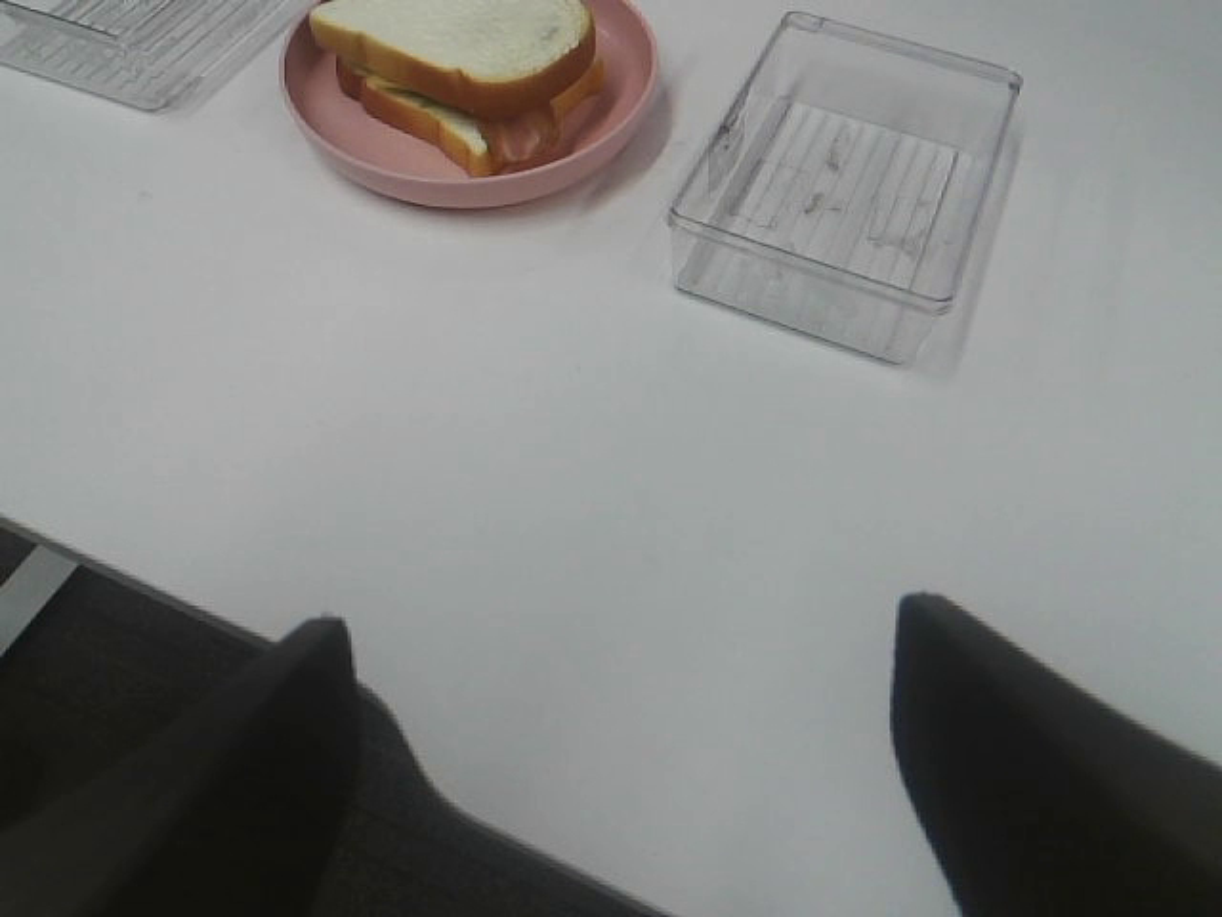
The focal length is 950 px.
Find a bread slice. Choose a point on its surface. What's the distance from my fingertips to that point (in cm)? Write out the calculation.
Where the fingertips would meet: at (612, 672), depth ≈ 12.0 cm
Bread slice: at (489, 58), depth ≈ 48.3 cm
Forward = object depth - fingertip depth = 48.3 - 12.0 = 36.3 cm
Right of the fingertips ≈ -6.1 cm
Down from the fingertips ≈ -21.6 cm
Straight-line distance = sqrt(forward^2 + right^2 + down^2) = sqrt(36.3^2 + (-6.1)^2 + (-21.6)^2) = 42.7 cm
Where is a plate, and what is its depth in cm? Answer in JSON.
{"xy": [401, 167], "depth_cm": 50.9}
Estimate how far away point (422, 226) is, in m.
0.491
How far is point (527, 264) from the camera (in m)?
0.479
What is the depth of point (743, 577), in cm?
38.3
